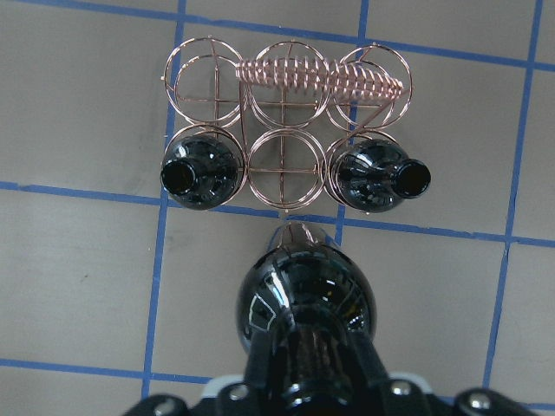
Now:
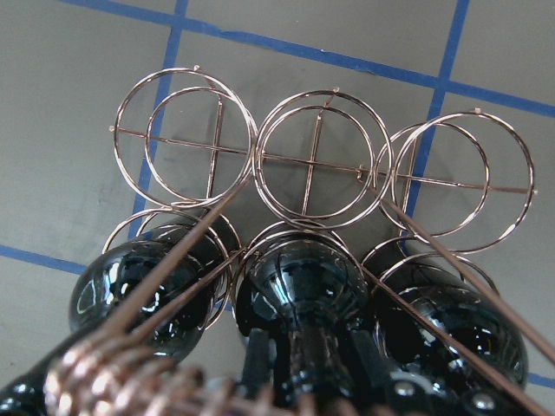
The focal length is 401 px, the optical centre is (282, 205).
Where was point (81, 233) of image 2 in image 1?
[128, 172]
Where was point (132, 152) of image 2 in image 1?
[159, 111]
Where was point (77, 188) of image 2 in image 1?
[122, 140]
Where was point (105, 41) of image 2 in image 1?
[131, 36]
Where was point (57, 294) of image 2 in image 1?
[116, 219]
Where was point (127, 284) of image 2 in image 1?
[193, 152]
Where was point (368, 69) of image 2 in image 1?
[312, 36]
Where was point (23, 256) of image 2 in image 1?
[88, 195]
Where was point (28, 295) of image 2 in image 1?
[94, 223]
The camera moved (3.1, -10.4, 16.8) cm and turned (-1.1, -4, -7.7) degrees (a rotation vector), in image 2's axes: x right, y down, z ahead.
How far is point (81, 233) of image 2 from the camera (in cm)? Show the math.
Match in image 1: (128, 172)
Lens distortion: small
Corrected for the turn = (128, 172) rotated by (1.1, 4, 7.7) degrees = (165, 147)
Shift in y = 147 - 233 = -86 px
Pixels from centre = 147 - 205 = -58 px
Depth = (focal length × move down - pixels from centre × move ahead) / shift = (401 × (-10.4) - (-58) × 16.8) / (-86) = (-4170.4 - (-974.4)) / (-86) = -3196 / (-86) = 37.2 cm
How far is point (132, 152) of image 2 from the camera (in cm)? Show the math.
Match in image 1: (159, 111)
Lens distortion: small
Corrected for the turn = (159, 111) rotated by (1.1, 4, 7.7) degrees = (202, 91)
Shift in x = 202 - 132 = 70 px
Pixels from centre = 202 - 282 = -80 px
Depth = (focal length × move right - pixels from centre × move ahead) / shift = (401 × 3.1 - (-80) × 16.8) / 70 = (1243.1 - (-1344)) / 70 = 2587.1 / 70 = 37.0 cm
